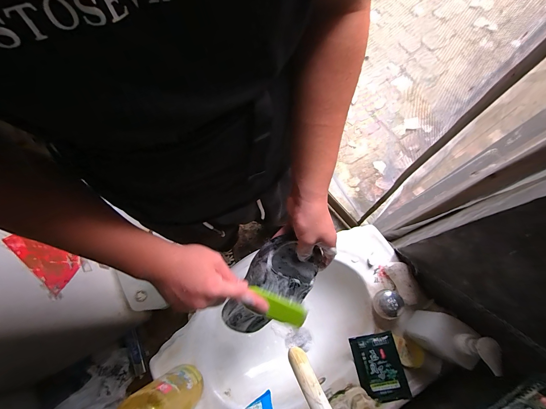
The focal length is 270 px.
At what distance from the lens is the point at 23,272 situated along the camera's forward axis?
679 mm

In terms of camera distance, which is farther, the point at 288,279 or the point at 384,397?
the point at 384,397

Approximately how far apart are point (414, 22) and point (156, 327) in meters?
2.336

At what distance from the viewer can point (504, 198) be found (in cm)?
41.0

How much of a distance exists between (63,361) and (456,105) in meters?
2.315

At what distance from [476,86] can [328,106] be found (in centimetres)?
169.9

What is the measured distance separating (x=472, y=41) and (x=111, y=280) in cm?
233.6

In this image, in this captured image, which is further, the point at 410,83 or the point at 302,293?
the point at 410,83

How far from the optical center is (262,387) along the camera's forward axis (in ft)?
1.965

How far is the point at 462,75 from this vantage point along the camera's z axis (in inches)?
62.83

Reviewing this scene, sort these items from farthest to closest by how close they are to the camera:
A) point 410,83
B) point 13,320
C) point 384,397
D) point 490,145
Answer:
point 410,83
point 13,320
point 384,397
point 490,145

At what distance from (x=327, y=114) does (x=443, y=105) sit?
62.27 inches

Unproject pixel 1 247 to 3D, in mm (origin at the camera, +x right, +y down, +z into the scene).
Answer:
(-668, 107, 658)

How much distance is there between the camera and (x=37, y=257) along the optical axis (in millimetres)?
749

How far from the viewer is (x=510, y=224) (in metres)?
0.325

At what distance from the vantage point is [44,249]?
781 mm

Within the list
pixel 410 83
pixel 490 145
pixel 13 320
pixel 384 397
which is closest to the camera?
pixel 490 145

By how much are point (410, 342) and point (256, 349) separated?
0.344 metres

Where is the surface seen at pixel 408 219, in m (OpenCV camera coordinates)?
(0.383, 0.044, 0.755)

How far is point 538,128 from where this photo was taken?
0.370m

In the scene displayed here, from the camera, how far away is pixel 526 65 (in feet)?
1.231

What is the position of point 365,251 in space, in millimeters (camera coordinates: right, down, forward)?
(215, 108, 620)

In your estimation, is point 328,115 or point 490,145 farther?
point 490,145
